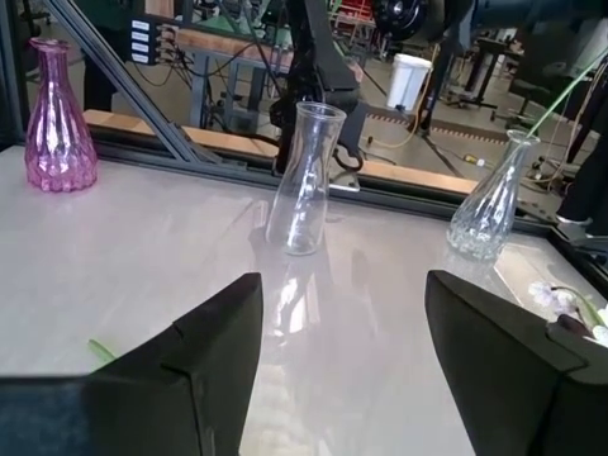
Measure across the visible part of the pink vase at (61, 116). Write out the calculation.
True size ~ 14.8 cm
Edge pixels: (61, 41), (61, 190)
Size in the image = 190 - 41 = 149 px
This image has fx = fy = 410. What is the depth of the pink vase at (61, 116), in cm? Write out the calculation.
Distance = focal length * true size / size in the image = 410 * 14.8 / 149 = 40.7 cm
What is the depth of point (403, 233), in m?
0.506
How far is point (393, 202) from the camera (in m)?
0.552
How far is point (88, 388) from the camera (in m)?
0.037
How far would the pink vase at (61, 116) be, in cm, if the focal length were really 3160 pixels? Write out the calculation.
Distance = focal length * true size / size in the image = 3160 * 14.8 / 149 = 313.9 cm
